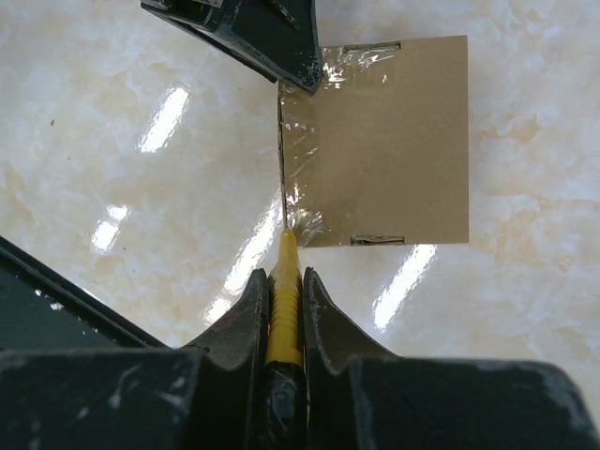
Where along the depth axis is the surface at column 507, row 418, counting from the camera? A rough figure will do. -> 3 centimetres
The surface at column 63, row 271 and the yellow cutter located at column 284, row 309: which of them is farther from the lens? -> the surface at column 63, row 271
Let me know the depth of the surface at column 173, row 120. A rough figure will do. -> 27 centimetres
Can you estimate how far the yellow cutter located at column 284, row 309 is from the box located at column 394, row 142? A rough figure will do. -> 13 centimetres
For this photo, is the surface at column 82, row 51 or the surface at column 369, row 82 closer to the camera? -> the surface at column 369, row 82
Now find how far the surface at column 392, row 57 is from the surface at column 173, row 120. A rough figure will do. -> 16 centimetres
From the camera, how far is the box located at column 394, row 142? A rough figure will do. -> 20 centimetres
